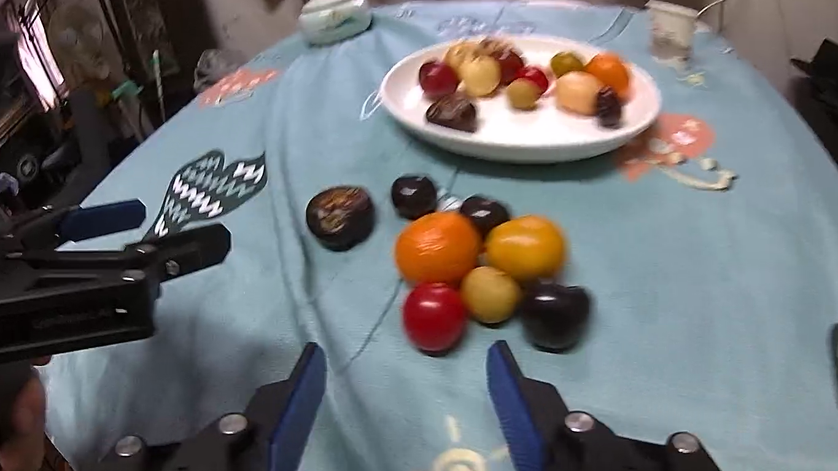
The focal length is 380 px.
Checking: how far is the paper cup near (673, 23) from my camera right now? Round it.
Roughly 31 cm.

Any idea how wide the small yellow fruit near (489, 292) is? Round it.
Roughly 3 cm.

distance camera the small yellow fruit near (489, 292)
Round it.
Roughly 17 cm.

